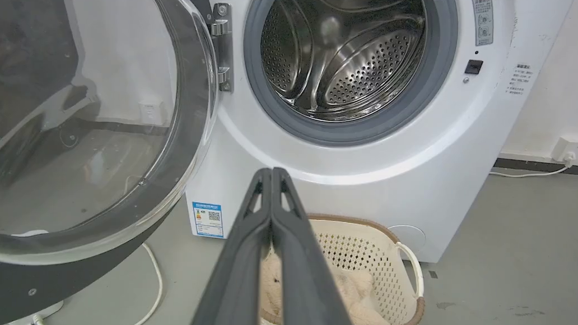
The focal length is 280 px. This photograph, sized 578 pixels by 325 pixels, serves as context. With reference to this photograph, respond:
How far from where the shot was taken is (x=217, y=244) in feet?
2.266

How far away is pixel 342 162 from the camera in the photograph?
1.794 ft

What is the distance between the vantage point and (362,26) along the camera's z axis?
29.24 inches

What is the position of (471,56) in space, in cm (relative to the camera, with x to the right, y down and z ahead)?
(28.5, -16.6, 42.9)

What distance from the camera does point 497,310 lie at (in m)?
0.599

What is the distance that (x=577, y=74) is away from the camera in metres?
0.906

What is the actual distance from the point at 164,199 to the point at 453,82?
0.470m

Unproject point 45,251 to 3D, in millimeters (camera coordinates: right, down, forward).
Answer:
(-194, 71, 205)

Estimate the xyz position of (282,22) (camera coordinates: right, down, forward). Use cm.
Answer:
(-1.8, -37.3, 72.3)

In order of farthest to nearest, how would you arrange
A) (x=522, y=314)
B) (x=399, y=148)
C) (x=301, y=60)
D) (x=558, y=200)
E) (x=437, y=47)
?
(x=558, y=200) > (x=301, y=60) > (x=522, y=314) > (x=399, y=148) > (x=437, y=47)

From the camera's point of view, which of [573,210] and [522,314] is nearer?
[522,314]

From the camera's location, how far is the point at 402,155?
0.527 m

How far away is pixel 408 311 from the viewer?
461 millimetres

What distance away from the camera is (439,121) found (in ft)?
1.606

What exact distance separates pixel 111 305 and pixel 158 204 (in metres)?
0.411

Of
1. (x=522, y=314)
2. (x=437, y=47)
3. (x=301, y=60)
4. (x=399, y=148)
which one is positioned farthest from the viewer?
(x=301, y=60)

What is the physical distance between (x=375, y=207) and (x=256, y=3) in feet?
1.444

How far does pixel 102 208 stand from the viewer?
278mm

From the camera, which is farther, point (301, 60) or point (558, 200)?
point (558, 200)

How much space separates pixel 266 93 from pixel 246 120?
2.59 inches

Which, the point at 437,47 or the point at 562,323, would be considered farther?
the point at 562,323

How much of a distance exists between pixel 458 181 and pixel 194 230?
586 mm

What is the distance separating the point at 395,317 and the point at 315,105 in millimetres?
611
